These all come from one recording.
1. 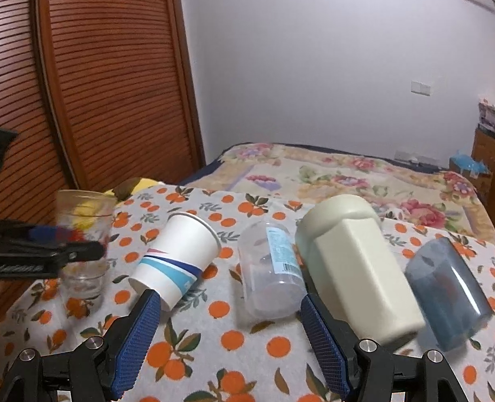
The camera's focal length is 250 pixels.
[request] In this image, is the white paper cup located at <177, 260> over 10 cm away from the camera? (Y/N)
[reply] Y.
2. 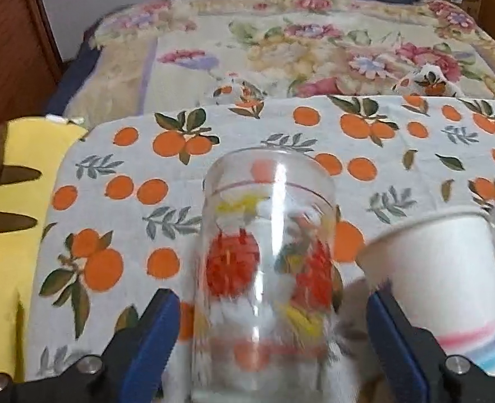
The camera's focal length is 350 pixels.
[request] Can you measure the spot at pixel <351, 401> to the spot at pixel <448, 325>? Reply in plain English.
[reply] My estimate is 6.4 cm.
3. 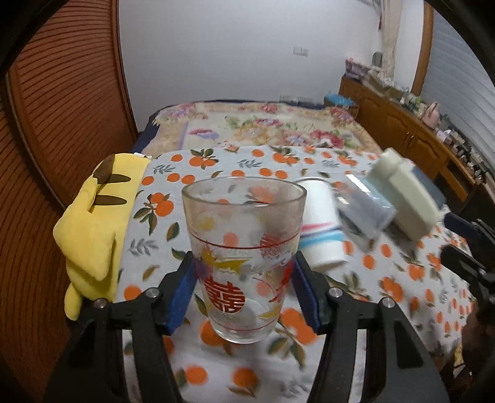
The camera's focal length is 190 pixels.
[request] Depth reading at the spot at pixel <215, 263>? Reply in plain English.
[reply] Its depth is about 8.2 cm.
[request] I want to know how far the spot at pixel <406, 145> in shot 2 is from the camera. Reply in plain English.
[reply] Approximately 23.9 cm.
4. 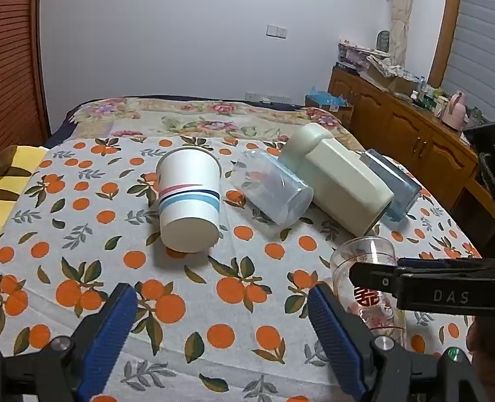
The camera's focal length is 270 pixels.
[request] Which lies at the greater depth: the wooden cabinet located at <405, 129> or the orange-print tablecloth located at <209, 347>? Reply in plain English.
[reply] I'd go with the wooden cabinet.
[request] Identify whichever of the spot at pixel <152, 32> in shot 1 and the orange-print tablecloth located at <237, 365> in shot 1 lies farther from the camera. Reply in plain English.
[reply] The spot at pixel <152, 32> in shot 1, by depth.
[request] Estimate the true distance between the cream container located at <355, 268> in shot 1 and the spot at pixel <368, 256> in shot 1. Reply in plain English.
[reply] Roughly 1.5 cm in a straight line.
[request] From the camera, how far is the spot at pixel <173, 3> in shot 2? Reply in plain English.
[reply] Depth: 101.0 cm.
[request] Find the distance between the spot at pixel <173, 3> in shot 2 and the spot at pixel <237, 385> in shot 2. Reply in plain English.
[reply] Just about 118.8 cm.
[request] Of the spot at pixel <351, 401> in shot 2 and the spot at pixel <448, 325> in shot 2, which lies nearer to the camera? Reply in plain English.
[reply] The spot at pixel <448, 325> in shot 2, it seems.
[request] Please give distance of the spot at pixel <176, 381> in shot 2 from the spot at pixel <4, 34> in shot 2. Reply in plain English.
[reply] About 89.3 cm apart.
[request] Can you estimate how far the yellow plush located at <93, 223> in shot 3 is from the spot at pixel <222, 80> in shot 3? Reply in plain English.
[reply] Looks like 190.4 cm.
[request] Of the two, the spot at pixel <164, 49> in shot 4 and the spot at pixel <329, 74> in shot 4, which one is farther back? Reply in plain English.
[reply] The spot at pixel <329, 74> in shot 4, by depth.
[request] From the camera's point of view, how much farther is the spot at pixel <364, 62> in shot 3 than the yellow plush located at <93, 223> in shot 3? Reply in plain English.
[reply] Approximately 121.0 cm.
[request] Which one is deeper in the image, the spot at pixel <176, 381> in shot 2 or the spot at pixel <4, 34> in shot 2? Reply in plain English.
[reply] My answer is the spot at pixel <4, 34> in shot 2.
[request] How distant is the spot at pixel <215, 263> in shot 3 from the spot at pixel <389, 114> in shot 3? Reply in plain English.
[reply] Roughly 191.8 cm in a straight line.
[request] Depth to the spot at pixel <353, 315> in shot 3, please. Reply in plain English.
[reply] Looks like 5.7 cm.
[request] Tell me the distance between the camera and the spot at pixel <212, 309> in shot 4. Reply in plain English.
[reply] The camera is 20.6 cm from the spot at pixel <212, 309> in shot 4.
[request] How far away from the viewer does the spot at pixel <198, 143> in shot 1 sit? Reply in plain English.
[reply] I'd estimate 135.3 cm.
